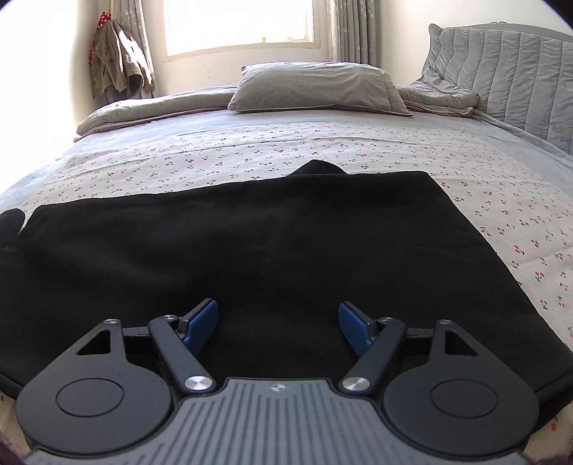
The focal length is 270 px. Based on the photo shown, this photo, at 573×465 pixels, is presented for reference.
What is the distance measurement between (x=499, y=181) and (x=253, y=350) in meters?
0.487

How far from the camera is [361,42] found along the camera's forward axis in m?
1.876

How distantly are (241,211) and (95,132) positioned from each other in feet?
3.809

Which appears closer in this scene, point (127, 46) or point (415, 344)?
point (415, 344)

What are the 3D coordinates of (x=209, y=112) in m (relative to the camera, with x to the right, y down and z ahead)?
(-0.274, -0.523, 0.935)

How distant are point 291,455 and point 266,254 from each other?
14.9 centimetres

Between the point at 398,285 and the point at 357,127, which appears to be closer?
the point at 398,285

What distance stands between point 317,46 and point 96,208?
2.596 meters

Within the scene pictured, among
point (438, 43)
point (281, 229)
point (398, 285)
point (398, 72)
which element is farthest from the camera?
point (398, 72)

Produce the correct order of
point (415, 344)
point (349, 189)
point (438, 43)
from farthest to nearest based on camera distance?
point (438, 43) > point (349, 189) > point (415, 344)

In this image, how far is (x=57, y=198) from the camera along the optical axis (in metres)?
0.355

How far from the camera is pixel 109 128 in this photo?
91.4 cm

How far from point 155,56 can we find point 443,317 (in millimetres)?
2729

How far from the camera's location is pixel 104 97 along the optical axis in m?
1.641

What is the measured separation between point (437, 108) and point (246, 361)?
4.413 ft

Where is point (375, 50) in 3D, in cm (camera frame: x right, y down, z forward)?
(94.2, -189.5, 195.1)

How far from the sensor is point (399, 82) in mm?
1880

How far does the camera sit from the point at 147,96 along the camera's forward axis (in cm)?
191.6

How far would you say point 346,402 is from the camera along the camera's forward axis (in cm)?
5.3

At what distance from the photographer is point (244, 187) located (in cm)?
25.5

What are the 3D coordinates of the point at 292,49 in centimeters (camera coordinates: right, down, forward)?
(12.2, -181.4, 198.5)

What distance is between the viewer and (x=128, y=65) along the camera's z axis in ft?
5.003

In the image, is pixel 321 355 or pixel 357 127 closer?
pixel 321 355
